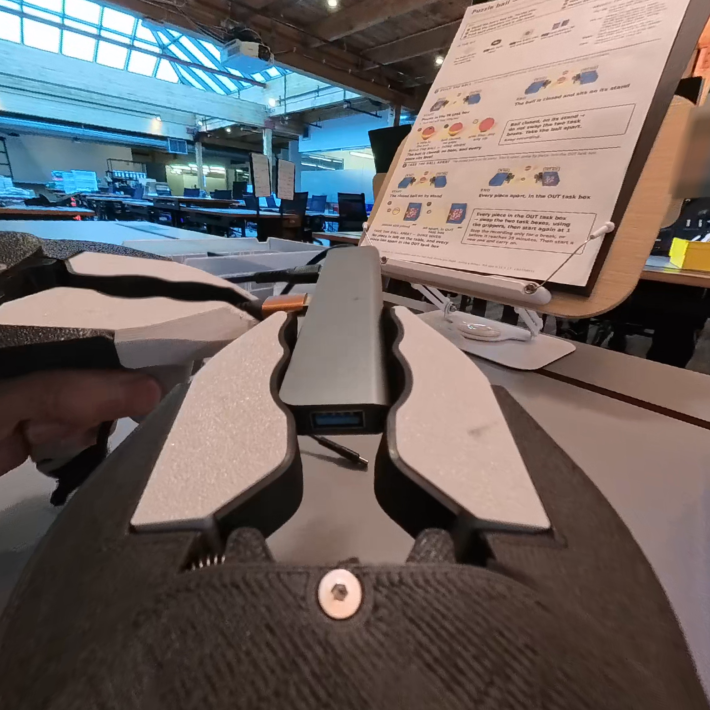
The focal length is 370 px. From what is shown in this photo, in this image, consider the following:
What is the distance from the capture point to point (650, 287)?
1.393m

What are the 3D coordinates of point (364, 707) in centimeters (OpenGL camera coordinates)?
(0.1, -3.9, -4.3)

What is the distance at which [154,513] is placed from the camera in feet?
0.208

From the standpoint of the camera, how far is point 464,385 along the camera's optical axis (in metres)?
0.095

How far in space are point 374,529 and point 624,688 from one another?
0.588 ft

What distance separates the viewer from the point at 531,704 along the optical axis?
0.044 meters

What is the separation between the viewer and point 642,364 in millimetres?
488

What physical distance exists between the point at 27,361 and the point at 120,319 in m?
0.029

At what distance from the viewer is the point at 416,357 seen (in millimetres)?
103

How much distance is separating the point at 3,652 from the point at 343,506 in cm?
19.1

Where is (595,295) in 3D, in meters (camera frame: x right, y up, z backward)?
(0.228, 0.058, -0.356)

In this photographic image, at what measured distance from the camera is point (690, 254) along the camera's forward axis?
1.377 meters

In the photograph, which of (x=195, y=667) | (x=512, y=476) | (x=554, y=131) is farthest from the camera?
(x=554, y=131)

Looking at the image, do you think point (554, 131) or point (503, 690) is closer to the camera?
point (503, 690)

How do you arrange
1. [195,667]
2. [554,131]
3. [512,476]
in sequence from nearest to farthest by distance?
[195,667] → [512,476] → [554,131]

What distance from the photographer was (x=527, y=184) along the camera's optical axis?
1.352 ft

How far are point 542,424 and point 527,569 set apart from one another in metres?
0.310

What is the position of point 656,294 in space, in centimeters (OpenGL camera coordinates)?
(110.5, 22.7, -138.5)

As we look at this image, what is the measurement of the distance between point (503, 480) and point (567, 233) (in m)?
0.389

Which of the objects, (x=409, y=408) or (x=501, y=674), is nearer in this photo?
(x=501, y=674)

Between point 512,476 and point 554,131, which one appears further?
point 554,131

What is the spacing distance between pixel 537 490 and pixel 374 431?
3.8 cm

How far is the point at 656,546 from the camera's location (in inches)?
8.63
